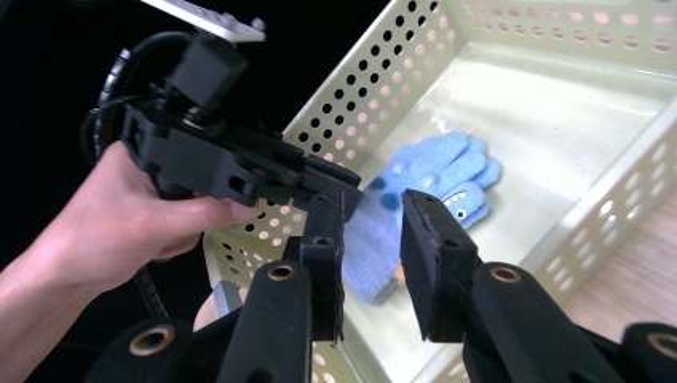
(1) Which of point (224, 283) and point (83, 243) is at the greater distance from the camera?
Solution: point (224, 283)
(2) Which of point (261, 264) and point (206, 160) is at the greater distance from the camera?
Solution: point (261, 264)
(3) Which of point (267, 350) and point (355, 86) is at the greater distance from the camera?
Solution: point (355, 86)
(4) Depth of point (498, 61) from the viewer, in metres? Number only.
Solution: 0.281
(5) How much distance lies between point (261, 264) and point (267, 350), point to point, in metres? Number only.
Solution: 0.266
